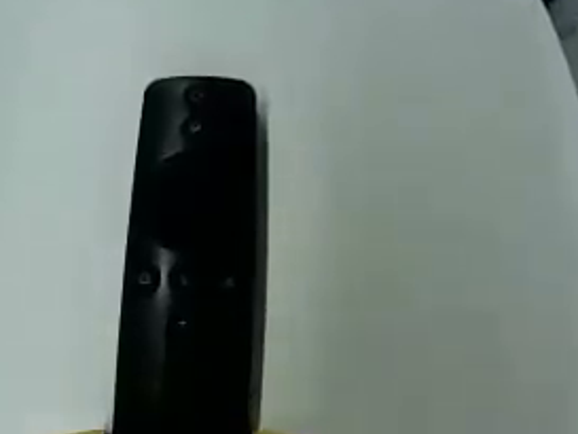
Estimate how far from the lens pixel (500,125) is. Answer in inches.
Measured from the camera, pixel (500,125) is 6.8 in away.
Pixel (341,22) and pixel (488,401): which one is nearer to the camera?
Comparing pixel (341,22) with pixel (488,401), the nearer to the camera is pixel (488,401).
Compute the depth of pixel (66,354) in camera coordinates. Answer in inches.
Relative to the camera, pixel (66,354) sits at a depth of 4.9 in.
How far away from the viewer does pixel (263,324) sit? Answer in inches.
Relative to the camera, pixel (263,324) sits at a depth of 5.4 in.
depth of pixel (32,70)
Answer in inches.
From the lens, pixel (32,70) is about 5.9 in away.
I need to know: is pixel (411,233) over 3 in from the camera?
Yes.
